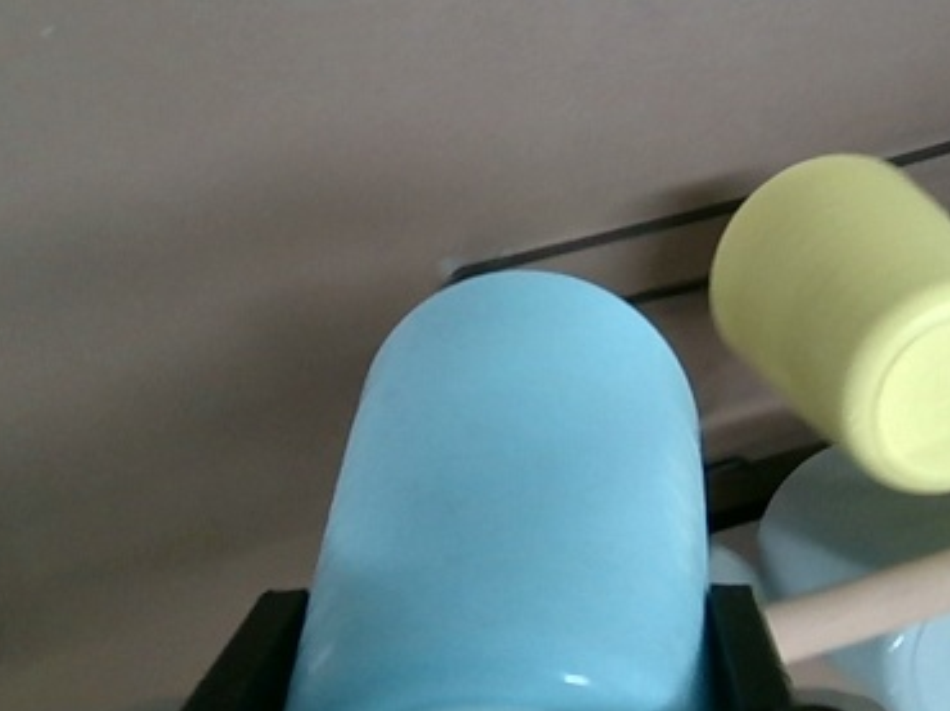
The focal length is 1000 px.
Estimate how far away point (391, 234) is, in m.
0.371
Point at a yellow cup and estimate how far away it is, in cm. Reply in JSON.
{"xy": [910, 347], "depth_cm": 22.6}
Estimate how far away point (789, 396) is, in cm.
26.7
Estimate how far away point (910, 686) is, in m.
0.265
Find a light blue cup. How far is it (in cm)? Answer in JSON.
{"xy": [499, 699], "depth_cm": 11.4}
